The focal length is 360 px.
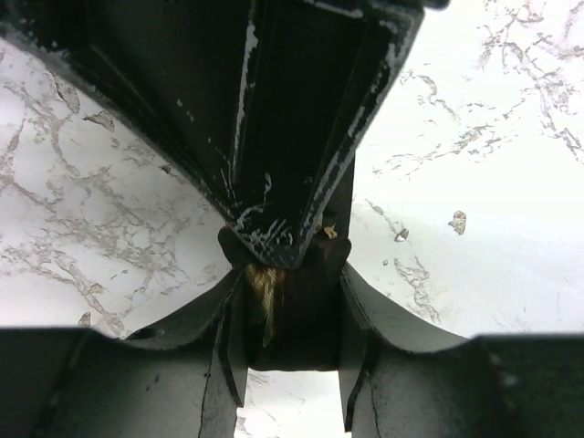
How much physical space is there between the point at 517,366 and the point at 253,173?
0.211 ft

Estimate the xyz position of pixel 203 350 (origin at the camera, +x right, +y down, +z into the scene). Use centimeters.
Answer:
(-1.8, 2.5, 6.8)

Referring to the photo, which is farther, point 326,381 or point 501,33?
point 326,381

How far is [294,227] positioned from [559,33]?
0.13 m

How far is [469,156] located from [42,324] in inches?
8.01

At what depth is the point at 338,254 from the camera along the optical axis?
125 millimetres

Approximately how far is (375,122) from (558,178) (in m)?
0.08

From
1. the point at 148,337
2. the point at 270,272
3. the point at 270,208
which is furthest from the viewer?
the point at 270,272

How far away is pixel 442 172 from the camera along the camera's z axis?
0.484 feet

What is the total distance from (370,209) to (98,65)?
11.1cm

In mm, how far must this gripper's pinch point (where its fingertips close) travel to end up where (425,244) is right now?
59

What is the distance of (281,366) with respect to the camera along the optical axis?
125 millimetres

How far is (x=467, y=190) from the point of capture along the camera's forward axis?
0.15 metres

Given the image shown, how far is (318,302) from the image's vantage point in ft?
0.40

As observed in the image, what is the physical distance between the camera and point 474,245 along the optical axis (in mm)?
159

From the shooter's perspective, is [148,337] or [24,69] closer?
[148,337]

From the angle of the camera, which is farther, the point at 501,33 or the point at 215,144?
the point at 501,33

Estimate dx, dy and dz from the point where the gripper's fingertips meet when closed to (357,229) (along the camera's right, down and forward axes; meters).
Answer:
(0.027, -0.015, 0.005)

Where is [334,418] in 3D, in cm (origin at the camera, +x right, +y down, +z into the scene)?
(2.0, 10.5, 18.8)

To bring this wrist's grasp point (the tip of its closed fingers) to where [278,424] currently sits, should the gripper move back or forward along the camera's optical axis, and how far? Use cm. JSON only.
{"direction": "forward", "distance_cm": 3.9}

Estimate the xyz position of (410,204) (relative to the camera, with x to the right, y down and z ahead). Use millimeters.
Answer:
(48, -7, 152)

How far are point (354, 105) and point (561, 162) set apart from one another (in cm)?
13.2

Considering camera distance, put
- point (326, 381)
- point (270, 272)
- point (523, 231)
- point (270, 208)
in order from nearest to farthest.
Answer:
point (270, 208) < point (270, 272) < point (523, 231) < point (326, 381)

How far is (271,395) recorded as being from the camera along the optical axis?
0.18 meters

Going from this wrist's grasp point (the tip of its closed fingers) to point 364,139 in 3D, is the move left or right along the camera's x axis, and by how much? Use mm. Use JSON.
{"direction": "right", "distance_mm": 28}

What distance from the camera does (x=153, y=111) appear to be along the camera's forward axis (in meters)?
0.08

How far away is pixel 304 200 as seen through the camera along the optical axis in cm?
8.7
